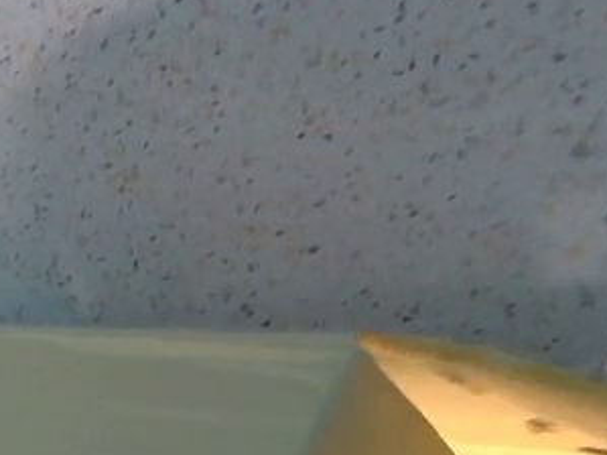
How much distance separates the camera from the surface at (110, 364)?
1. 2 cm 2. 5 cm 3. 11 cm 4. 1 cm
3
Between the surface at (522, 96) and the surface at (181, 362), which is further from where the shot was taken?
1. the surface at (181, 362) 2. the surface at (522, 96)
2
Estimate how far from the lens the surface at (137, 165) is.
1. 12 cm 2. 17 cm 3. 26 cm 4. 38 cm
3
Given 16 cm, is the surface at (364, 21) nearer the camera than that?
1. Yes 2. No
2
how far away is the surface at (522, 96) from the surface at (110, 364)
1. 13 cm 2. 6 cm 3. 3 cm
1
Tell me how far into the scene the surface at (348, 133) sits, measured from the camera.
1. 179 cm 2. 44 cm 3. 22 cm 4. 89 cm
3
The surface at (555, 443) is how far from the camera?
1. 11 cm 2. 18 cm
2
